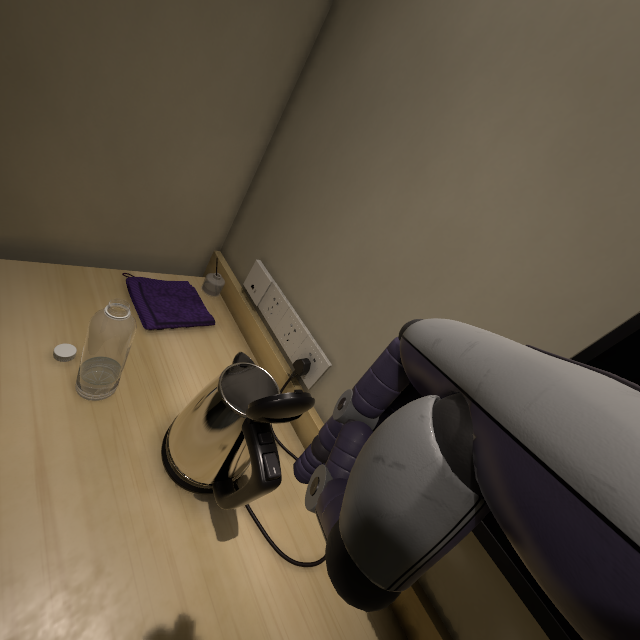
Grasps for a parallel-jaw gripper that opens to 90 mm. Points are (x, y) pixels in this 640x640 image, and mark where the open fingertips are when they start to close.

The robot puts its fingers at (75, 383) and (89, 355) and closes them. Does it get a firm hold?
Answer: No

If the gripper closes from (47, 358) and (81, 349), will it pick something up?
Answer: Yes

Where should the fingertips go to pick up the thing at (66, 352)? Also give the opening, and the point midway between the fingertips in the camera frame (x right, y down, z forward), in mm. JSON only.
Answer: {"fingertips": [[43, 353], [85, 355]], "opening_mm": 56, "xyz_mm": [-441, 59, 522]}

